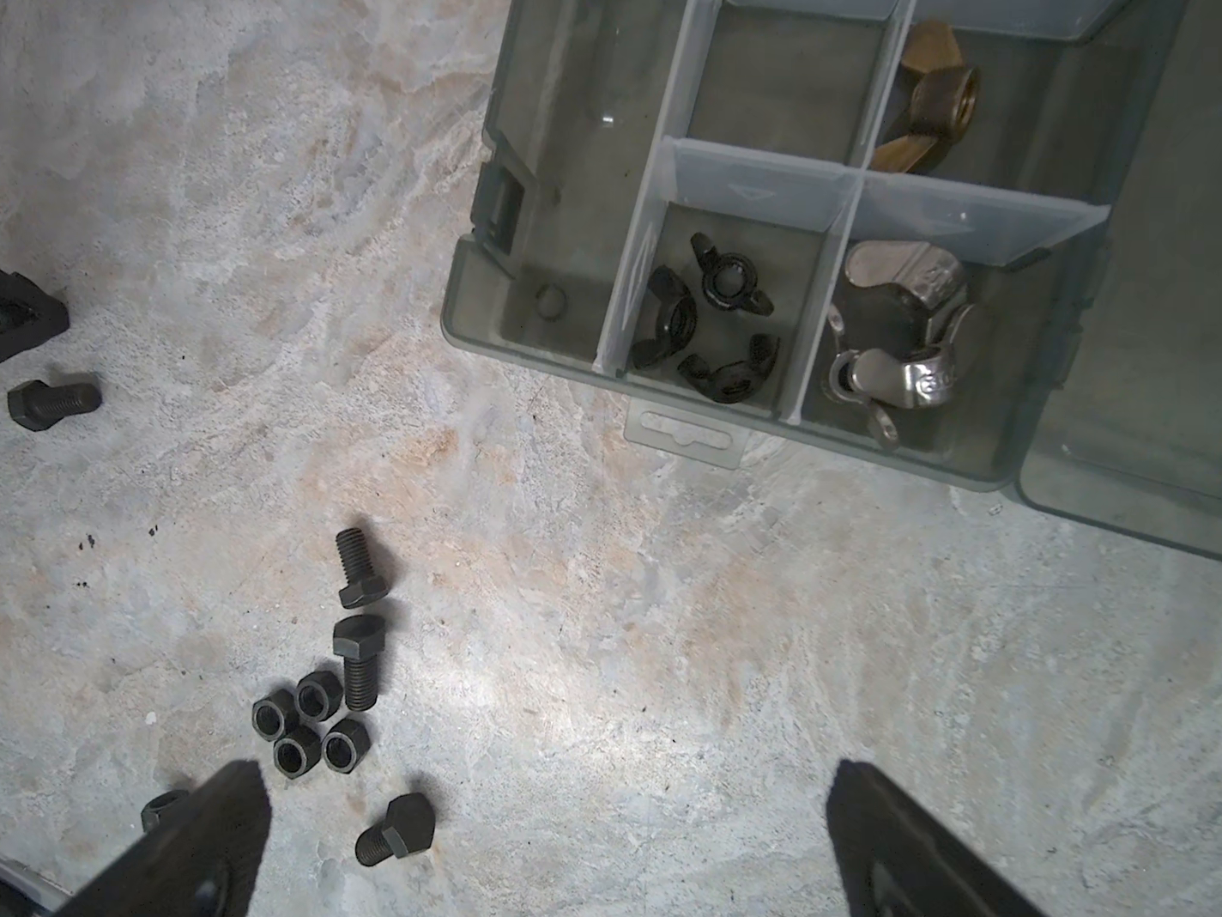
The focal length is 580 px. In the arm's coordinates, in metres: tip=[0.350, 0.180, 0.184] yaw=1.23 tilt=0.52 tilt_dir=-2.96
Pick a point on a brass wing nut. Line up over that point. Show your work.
Brass wing nut: at (925, 103)
Going straight down, the gripper lands at: (644, 575)
Offset right in the picture: about 0.099 m
Offset up in the picture: about 0.166 m
Picture right, in the arm's axes = (cos(yaw), sin(yaw)) = (cos(1.23), sin(1.23)) = (0.334, 0.942)
Picture up, in the arm's axes = (-sin(yaw), cos(yaw)) = (-0.942, 0.334)
Move = offset right * picture right + offset up * picture up = 0.099 * (0.334, 0.942) + 0.166 * (-0.942, 0.334) = (-0.123, 0.149) m
New position = tip + move = (0.350, 0.180) + (-0.123, 0.149) = (0.227, 0.329) m
Length of the move = sqrt((-0.123)^2 + 0.149^2) = 0.193 m
Lined up to begin with (within 0.02 m)? 0.193 >= 0.02, so no
